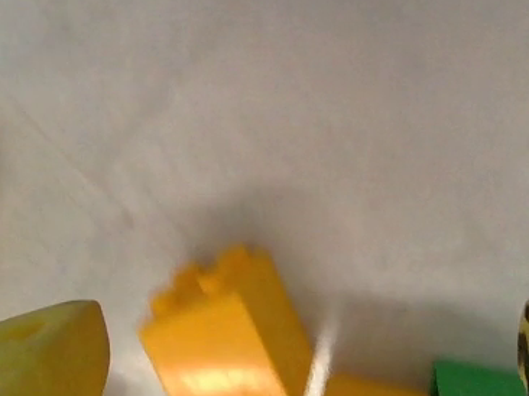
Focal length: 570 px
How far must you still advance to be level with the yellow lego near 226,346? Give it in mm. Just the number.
38
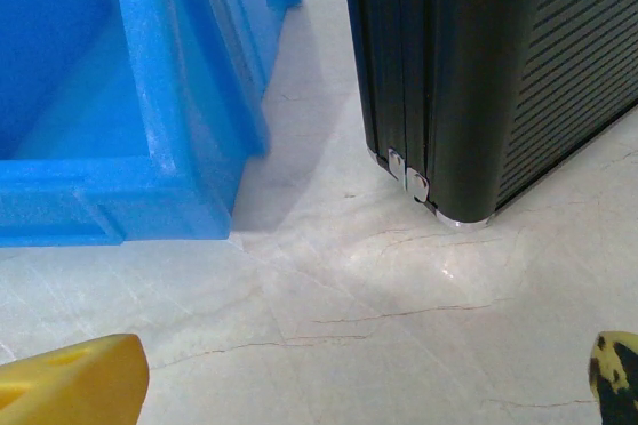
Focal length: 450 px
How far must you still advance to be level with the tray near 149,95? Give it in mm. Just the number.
63
